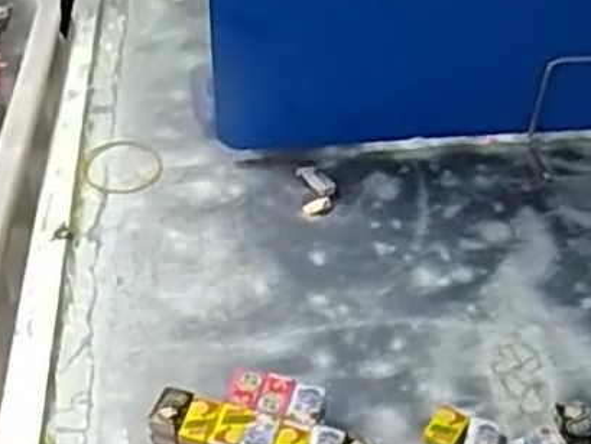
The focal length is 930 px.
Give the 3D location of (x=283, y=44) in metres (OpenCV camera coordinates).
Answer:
(-0.008, -0.130, 0.679)

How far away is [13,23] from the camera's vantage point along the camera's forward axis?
79.4 cm

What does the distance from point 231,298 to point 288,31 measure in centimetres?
20.7

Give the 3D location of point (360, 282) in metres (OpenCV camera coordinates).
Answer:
(0.042, 0.040, 0.604)

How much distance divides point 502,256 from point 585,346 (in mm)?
85

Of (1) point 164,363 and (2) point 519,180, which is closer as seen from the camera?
(1) point 164,363

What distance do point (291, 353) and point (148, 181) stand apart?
18.9 centimetres

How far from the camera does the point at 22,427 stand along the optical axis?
1.716ft

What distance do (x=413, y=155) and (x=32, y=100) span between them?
0.995ft

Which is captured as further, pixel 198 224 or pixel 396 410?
pixel 198 224

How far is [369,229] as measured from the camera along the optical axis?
0.637 m

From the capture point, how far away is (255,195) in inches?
26.02

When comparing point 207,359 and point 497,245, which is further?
point 497,245

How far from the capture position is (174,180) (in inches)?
26.57

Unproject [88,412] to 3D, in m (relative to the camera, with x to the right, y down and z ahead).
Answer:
(-0.119, 0.109, 0.529)

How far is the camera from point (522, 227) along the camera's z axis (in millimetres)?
640

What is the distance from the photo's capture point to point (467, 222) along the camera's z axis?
25.34 inches

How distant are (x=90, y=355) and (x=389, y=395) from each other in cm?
18.2

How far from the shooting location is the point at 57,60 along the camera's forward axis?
0.795 m

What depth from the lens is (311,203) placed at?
65.1 cm

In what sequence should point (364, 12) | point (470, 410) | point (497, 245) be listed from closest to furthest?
point (470, 410)
point (497, 245)
point (364, 12)

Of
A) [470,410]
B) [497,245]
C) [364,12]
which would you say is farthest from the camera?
[364,12]

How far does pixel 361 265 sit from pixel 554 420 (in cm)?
16.1
